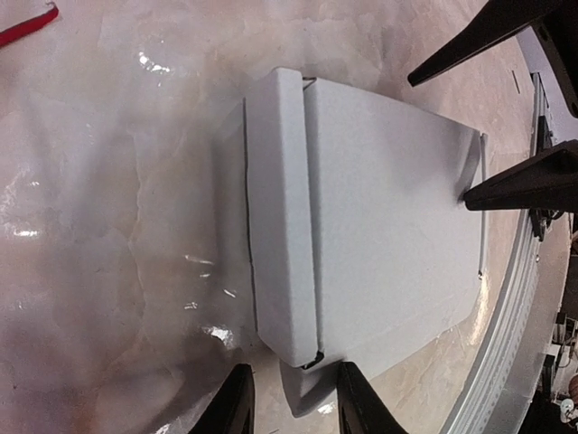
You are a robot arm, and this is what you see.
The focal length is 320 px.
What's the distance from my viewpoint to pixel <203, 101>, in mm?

About 91 mm from the camera.

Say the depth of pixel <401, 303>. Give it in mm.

It's roughly 106 mm from the lens.

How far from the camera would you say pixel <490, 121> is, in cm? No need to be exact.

Roughly 23 cm from the viewpoint.

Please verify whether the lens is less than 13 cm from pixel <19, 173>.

Yep.

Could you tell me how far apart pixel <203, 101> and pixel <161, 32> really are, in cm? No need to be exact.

3 cm

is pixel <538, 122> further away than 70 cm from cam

Nope.

